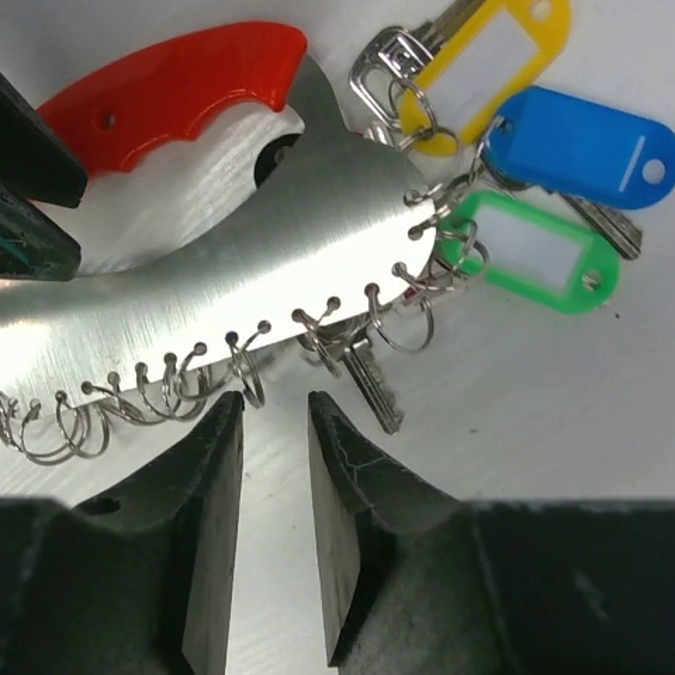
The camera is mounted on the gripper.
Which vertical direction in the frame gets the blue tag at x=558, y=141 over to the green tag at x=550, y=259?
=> down
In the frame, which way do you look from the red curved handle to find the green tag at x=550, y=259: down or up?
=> down
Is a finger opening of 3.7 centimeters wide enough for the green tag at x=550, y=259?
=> yes
